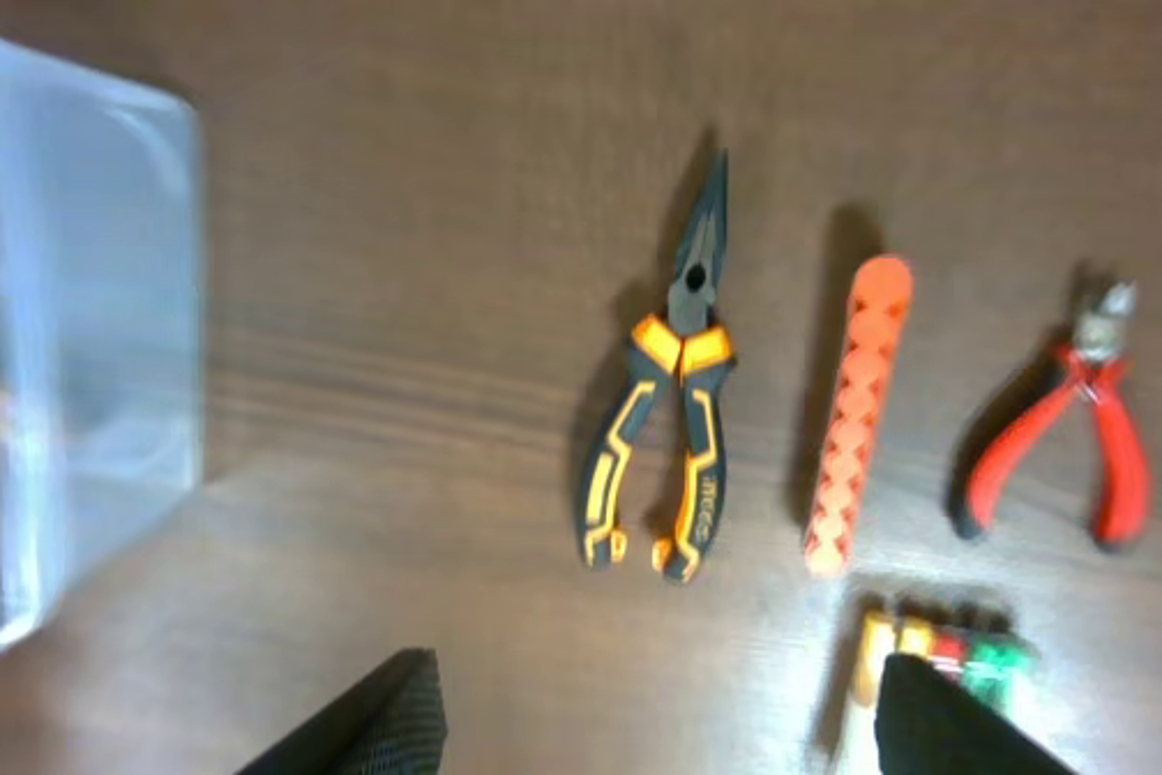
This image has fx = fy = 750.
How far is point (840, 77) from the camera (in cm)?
26.6
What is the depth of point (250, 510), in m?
0.328
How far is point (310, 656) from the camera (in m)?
0.346
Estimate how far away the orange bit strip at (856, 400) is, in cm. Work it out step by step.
Physical size ≈ 12.4 cm
Opposite edges: (816, 572), (890, 256)
Size in the image = √((890 − 816)² + (572 − 256)²) = 325 px
Depth = focal length × physical size ÷ size in the image = 750 × 12.4 ÷ 325 = 28.6 cm
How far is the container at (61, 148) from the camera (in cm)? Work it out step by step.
Physical size ≈ 16.1 cm
Opposite edges: (61, 61), (61, 596)
Size in the image = 596 − 61 = 535 px
Depth = focal length × physical size ÷ size in the image = 750 × 16.1 ÷ 535 = 22.6 cm
